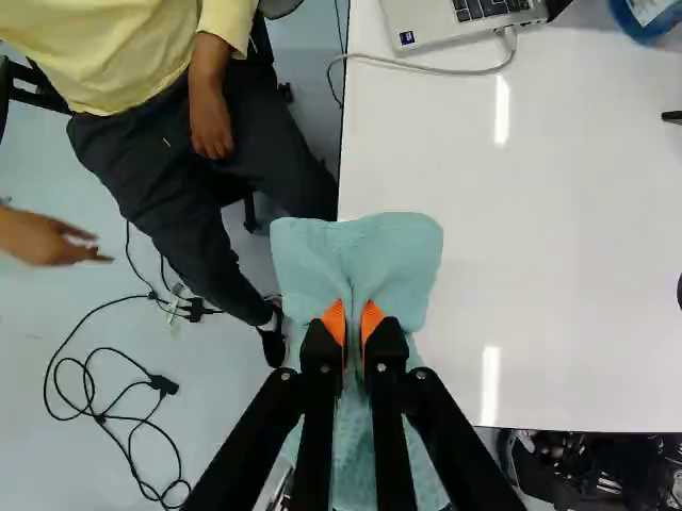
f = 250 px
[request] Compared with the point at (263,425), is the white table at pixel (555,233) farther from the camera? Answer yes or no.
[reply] Yes.
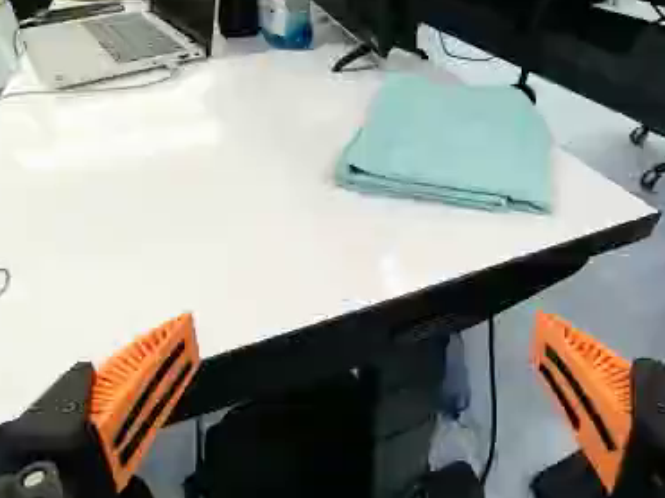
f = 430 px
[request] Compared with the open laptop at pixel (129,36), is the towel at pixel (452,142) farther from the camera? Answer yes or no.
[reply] No.
